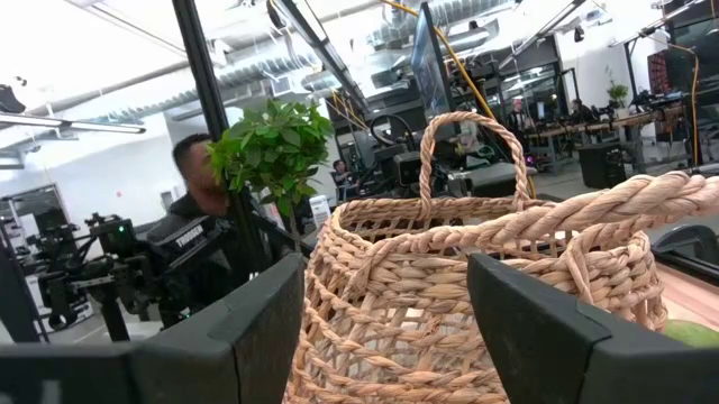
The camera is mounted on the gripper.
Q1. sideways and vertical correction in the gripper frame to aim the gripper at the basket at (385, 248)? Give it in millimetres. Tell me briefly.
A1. Move 5 millimetres right and 41 millimetres down.

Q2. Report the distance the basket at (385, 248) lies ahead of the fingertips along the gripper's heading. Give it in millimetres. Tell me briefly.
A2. That'd be 91 millimetres.

